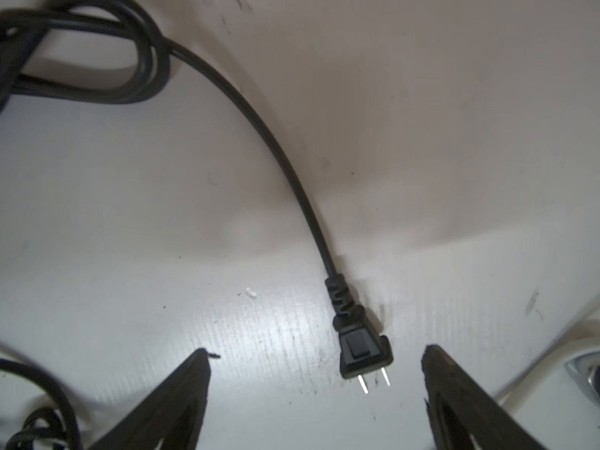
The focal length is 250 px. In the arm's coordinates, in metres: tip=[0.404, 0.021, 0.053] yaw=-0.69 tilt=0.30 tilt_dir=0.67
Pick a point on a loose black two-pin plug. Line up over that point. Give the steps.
Loose black two-pin plug: pixel (364, 354)
Where the gripper would land: (308, 305)
Offset right in the picture ≈ 0.028 m
Offset up in the picture ≈ -0.020 m
Picture right, in the arm's axes = (cos(yaw), sin(yaw)) = (cos(-0.69), sin(-0.69)) = (0.771, -0.637)
Picture up, in the arm's axes = (-sin(yaw), cos(yaw)) = (0.637, 0.771)
Move = offset right × picture right + offset up × picture up = 0.028 × (0.771, -0.637) + (-0.020) × (0.637, 0.771) = (0.009, -0.033) m
New position = tip + move = (0.404, 0.021) + (0.009, -0.033) = (0.413, -0.012) m
Distance to move = √(0.009² + (-0.033)²) = 0.034 m
Lined up already (within 0.02 m)? 0.034 ≥ 0.02, so no
